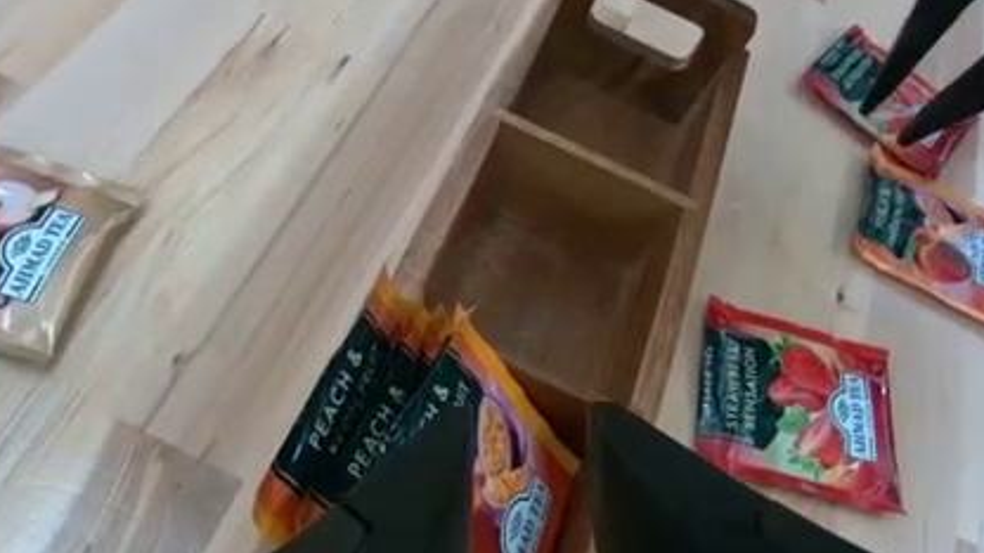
**Turning the photo upside down by spinning it 180 degrees, on which side would the packet at <795, 395> appear, right or left?**
left

**Pushing it away from the image centre, which direction does the packet at <795, 395> go: left or right?**
right

**To crop the red tea sachet at <937, 242> out of the photo while keeping the packet at <795, 395>, which edge should you trim from: bottom or top?**
top

**If you guide a person facing the camera toward the red tea sachet at <937, 242> by clock directions, with 12 straight ahead, is it closer to 9 o'clock or 3 o'clock?**
9 o'clock

